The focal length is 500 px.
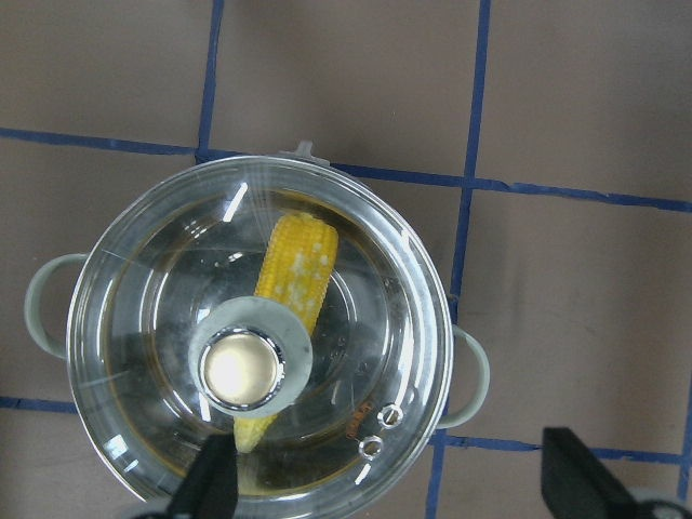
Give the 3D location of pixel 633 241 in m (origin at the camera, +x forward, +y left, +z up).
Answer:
(0.465, -0.264, 0.017)

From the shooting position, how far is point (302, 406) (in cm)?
41.3

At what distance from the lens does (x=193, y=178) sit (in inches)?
12.58

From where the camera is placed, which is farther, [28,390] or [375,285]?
[28,390]

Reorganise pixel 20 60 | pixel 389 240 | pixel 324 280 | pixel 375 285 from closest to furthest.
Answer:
pixel 389 240, pixel 324 280, pixel 375 285, pixel 20 60

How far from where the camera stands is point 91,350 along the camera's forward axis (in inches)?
12.67

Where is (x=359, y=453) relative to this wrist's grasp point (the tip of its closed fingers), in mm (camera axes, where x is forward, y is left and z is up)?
(178, 4, -73)

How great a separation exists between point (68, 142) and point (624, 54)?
0.509 m

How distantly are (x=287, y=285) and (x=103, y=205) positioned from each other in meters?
0.205

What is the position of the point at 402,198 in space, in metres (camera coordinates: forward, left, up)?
(0.456, -0.049, 0.055)

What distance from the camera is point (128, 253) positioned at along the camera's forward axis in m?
0.327

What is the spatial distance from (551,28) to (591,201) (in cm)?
16.2

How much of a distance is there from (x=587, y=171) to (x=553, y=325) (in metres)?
0.146

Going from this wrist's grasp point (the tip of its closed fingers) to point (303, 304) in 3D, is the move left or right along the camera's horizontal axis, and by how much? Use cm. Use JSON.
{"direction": "left", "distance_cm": 4.4}

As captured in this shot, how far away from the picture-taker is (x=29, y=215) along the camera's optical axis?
1.452 feet

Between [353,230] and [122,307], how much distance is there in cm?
16.6

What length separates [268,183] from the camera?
0.327m

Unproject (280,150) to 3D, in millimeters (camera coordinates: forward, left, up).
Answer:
(451, 61, 98)

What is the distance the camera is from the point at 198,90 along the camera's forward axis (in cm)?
44.7

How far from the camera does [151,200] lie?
318 millimetres

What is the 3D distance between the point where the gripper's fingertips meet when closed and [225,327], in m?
0.131

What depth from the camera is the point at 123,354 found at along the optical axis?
13.67 inches

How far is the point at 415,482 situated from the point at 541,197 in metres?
0.286

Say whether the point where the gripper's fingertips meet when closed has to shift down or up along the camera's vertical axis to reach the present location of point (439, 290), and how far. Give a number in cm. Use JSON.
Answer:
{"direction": "up", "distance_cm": 3.8}

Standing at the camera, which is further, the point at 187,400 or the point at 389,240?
the point at 187,400

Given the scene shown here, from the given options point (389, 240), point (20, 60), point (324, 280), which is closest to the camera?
point (389, 240)
